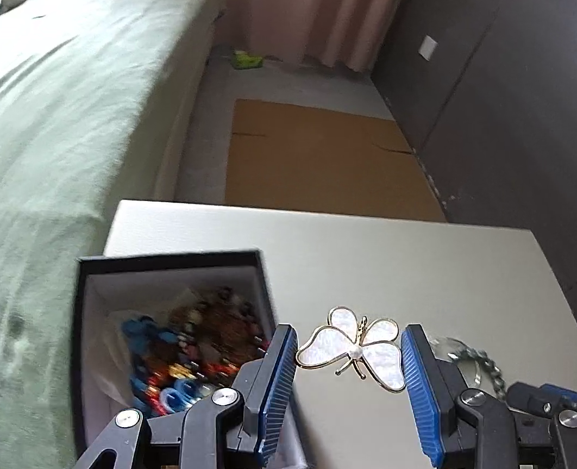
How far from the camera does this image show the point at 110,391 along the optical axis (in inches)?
5.58

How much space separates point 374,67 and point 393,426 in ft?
5.561

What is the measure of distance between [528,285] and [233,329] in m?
0.286

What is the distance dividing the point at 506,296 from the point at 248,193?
0.737m

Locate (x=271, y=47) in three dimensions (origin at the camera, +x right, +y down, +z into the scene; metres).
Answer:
(-0.109, -0.846, 1.358)

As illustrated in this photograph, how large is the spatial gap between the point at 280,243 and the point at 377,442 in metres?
0.158

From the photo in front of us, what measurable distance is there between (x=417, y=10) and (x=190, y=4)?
967 mm

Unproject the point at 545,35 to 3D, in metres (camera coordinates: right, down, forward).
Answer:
(0.609, -0.521, 0.538)

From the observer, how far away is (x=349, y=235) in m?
0.275

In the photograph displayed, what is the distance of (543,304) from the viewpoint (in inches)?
10.13

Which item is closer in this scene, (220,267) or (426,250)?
(220,267)

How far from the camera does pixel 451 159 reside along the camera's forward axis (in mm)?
963

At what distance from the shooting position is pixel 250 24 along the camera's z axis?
1.264 metres

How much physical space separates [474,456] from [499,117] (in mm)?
943

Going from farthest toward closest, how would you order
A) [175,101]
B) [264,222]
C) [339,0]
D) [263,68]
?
[263,68] > [339,0] > [175,101] > [264,222]

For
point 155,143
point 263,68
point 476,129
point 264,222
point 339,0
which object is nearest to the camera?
point 264,222

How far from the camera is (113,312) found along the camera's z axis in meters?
0.171

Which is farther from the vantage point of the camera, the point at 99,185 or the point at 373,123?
the point at 373,123

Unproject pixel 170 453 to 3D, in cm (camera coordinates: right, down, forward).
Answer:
(-3.2, 5.2, 6.6)

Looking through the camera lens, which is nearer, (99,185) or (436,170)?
(99,185)

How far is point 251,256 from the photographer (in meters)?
0.176

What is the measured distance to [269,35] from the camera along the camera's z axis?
1.304 metres

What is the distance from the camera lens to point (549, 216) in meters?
0.588
